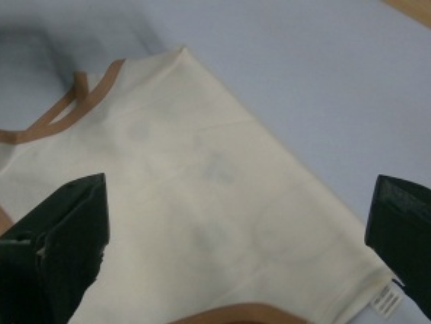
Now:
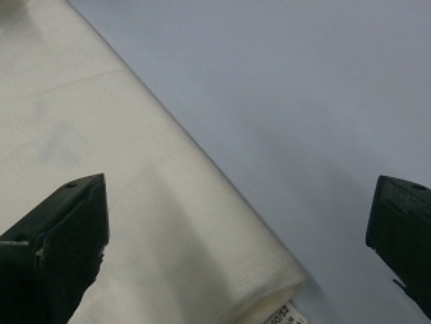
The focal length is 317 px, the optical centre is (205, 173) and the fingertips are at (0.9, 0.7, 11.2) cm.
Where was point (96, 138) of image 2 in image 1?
[243, 166]
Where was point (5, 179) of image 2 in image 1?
[181, 188]
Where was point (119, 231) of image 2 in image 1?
[272, 230]
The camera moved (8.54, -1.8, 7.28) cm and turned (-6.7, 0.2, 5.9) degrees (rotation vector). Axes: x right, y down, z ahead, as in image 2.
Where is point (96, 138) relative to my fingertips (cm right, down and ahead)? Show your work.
In image 1: (243, 166)
Lens distortion: small
Corrected for the turn = (243, 166) rotated by (6.7, -0.2, -5.9) degrees = (239, 125)
Shift in x = 239 - 96 = 143 px
Pixels from centre = 239 - 205 = 34 px
Depth = (focal length × move right - pixels from centre × move ahead) / shift = (317 × 8.54 - 34 × 7.28) / 143 = (2707.18 - 247.52) / 143 = 2459.66 / 143 = 17.2 cm
Right of the camera = (x - centre x) × depth / focal length = (96 - 205) × 17.2 / 317 = -5.9 cm
Down from the camera = (y - centre y) × depth / focal length = (138 - 173) × 17.2 / 317 = -1.9 cm
Offset = (right, down, depth) - fingertips = (-5.9, -1.9, 17.2) - (0.9, 0.7, 11.2) = (-6.8, -2.6, 6.0) cm
Is that point where the fingertips would close? no
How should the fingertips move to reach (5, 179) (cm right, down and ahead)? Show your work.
In image 1: (181, 188)
Lens distortion: small
Corrected for the turn = (181, 188) rotated by (6.7, -0.2, -5.9) degrees = (180, 153)
Shift in x = 180 - 5 = 175 px
Pixels from centre = 180 - 205 = -25 px
Depth = (focal length × move right - pixels from centre × move ahead) / shift = (317 × 8.54 - (-25) × 7.28) / 175 = (2707.18 - (-182)) / 175 = 2889.18 / 175 = 16.5 cm
Right of the camera = (x - centre x) × depth / focal length = (5 - 205) × 16.5 / 317 = -10.4 cm
Down from the camera = (y - centre y) × depth / focal length = (179 - 173) × 16.5 / 317 = 0.3 cm
Offset = (right, down, depth) - fingertips = (-10.4, 0.3, 16.5) - (0.9, 0.7, 11.2) = (-11.3, -0.4, 5.3) cm
Is that point where the fingertips would close? no
